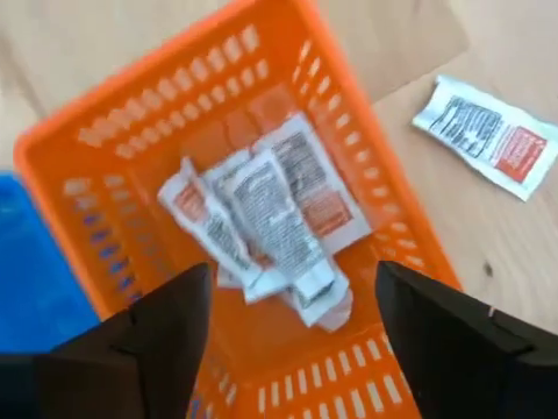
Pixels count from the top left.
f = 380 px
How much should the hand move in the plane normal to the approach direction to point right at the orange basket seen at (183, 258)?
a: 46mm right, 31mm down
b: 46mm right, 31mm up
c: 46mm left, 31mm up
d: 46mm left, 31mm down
d
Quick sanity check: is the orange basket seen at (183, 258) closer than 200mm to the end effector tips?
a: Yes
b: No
a
